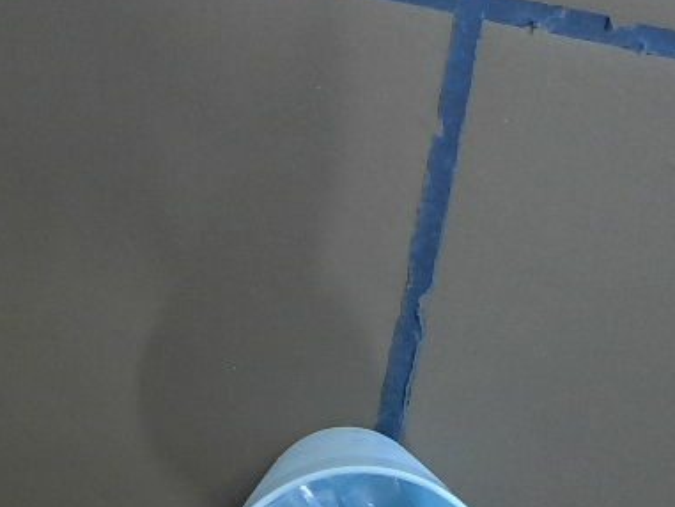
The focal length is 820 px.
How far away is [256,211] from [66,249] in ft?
0.206

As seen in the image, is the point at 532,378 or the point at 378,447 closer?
the point at 378,447

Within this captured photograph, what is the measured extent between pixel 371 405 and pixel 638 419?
0.091m

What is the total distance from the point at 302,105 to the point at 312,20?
29 mm

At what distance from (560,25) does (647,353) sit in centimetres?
11.6

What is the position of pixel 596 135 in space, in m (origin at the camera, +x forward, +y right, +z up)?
(0.277, 0.088, 0.040)

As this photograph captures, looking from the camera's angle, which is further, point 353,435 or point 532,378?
point 532,378

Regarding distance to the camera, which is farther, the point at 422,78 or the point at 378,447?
the point at 422,78

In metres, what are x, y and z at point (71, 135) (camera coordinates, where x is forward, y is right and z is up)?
(0.272, -0.087, 0.039)

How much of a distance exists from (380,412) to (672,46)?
16.0 centimetres

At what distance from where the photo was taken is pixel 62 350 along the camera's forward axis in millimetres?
274

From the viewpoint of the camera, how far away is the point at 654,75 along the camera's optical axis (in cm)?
27.7

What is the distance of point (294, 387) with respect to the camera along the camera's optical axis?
0.277 meters

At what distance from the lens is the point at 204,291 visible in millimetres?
275

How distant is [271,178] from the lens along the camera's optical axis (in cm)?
27.4

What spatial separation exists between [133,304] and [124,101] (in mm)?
67

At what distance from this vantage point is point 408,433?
27.8 centimetres

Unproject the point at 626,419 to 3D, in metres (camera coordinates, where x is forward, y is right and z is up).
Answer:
(0.281, 0.098, -0.056)

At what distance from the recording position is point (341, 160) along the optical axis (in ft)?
0.901

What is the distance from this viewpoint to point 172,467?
0.276m

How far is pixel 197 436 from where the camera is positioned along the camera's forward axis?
27.6cm
